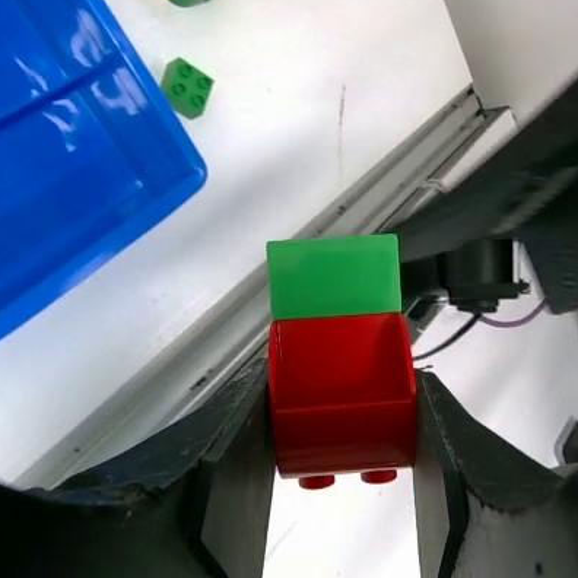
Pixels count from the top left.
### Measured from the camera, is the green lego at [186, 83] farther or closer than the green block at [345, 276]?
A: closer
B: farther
B

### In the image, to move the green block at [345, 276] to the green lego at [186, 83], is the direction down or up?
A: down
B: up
B

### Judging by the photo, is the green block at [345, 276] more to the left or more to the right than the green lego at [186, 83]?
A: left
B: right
B

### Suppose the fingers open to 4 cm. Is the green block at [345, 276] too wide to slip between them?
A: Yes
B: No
B

